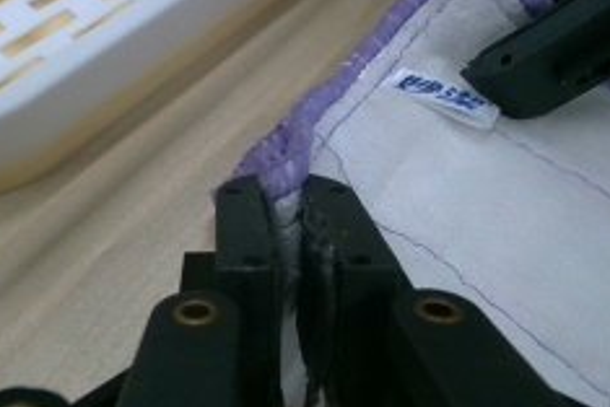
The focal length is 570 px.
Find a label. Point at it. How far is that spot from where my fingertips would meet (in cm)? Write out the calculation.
Where the fingertips would meet: pixel (284, 219), depth ~ 11.4 cm
Label: pixel (445, 97), depth ~ 13.7 cm
Ahead = object depth - fingertip depth = 13.7 - 11.4 = 2.3 cm
Right of the fingertips ~ 4.1 cm
Down from the fingertips ~ -2.8 cm
Straight-line distance = sqrt(ahead**2 + right**2 + down**2) = sqrt(2.3**2 + 4.1**2 + (-2.8)**2) = 5.5 cm
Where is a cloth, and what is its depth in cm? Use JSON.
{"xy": [577, 213], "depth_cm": 12.0}
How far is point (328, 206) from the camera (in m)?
0.091
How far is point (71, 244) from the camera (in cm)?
12.5
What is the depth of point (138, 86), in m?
0.142
